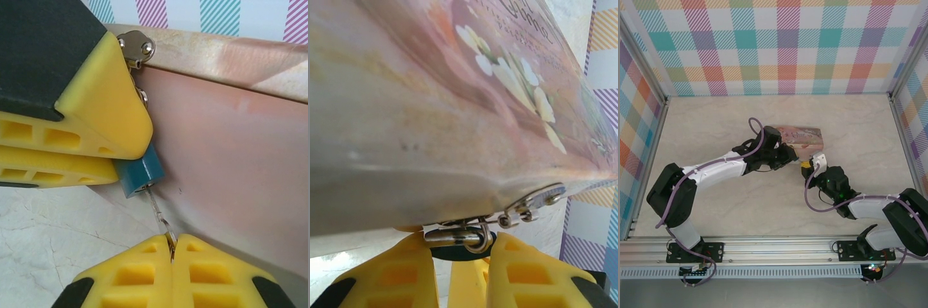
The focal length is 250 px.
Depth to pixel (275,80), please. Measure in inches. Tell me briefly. I'd say 2.8 inches.
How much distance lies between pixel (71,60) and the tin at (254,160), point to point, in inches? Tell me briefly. Best guess: 2.5 inches.
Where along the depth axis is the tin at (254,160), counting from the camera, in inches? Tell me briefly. Roughly 3.2 inches.
